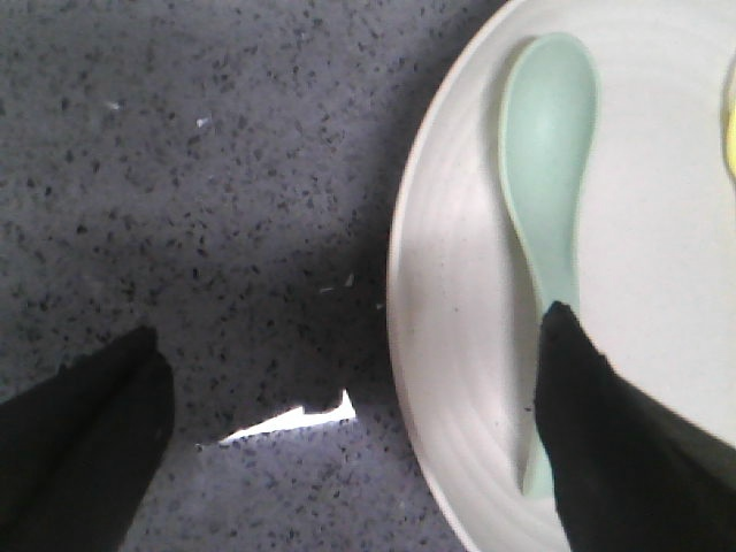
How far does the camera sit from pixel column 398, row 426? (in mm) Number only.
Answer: 187
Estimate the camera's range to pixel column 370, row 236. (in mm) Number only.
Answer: 186
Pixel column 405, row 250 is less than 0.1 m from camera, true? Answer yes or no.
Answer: No
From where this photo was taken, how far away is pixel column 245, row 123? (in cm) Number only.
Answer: 17.6
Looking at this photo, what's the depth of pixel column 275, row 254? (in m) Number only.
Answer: 0.177
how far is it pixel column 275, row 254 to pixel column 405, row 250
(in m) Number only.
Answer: 0.044
